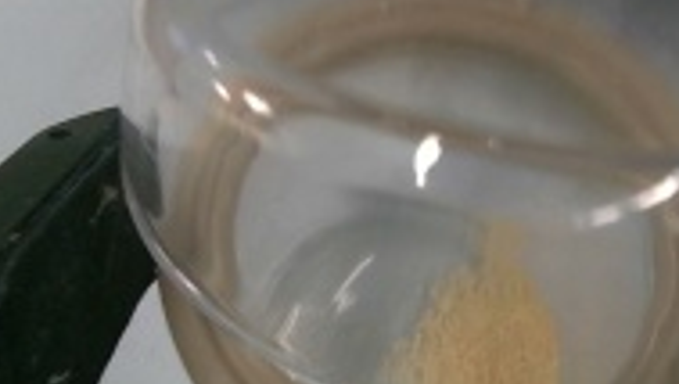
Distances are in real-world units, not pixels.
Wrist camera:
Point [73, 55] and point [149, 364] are 9.2 centimeters apart.
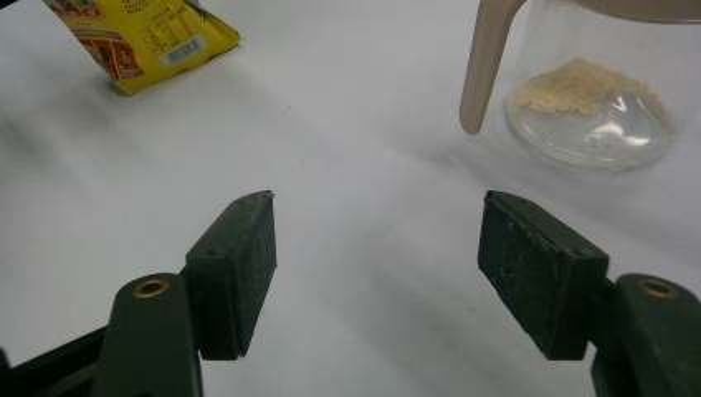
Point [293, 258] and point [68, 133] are 21.0 centimeters apart.
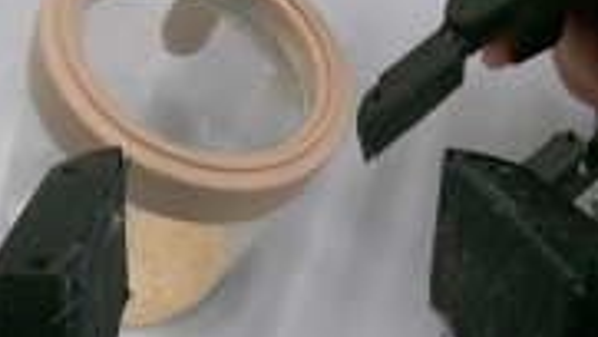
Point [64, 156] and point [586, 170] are 13.9 centimeters apart.
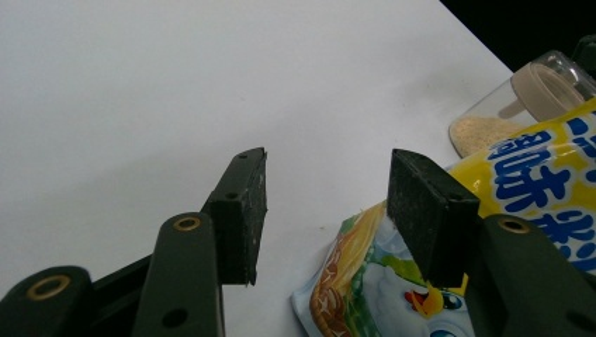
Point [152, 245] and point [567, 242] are 16.9 centimeters apart.
